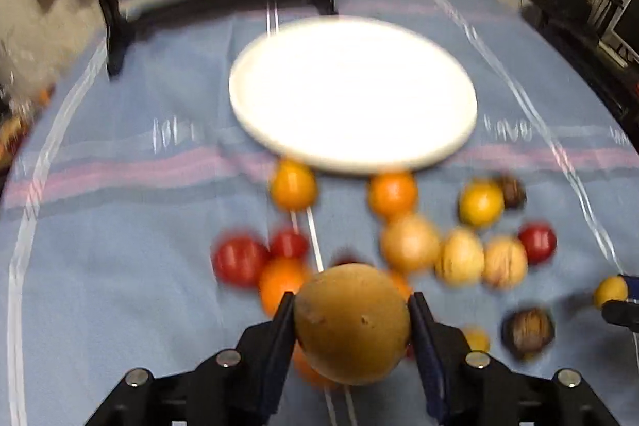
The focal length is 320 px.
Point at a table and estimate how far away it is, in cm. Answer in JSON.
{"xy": [120, 252], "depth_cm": 21.1}
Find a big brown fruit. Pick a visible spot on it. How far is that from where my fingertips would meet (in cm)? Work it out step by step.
Where the fingertips would meet: at (351, 300), depth ~ 13.1 cm
Big brown fruit: at (352, 324), depth ~ 9.8 cm
Forward = object depth - fingertip depth = 9.8 - 13.1 = -3.3 cm
Right of the fingertips ~ 0.1 cm
Down from the fingertips ~ 0.0 cm
Straight-line distance = sqrt(forward**2 + right**2 + down**2) = sqrt((-3.3)**2 + 0.1**2 + 0.0**2) = 3.3 cm
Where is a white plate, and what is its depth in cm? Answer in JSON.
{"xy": [352, 98], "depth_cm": 31.8}
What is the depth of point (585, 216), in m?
0.28
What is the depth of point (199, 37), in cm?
37.0
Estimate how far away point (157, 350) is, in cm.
18.1
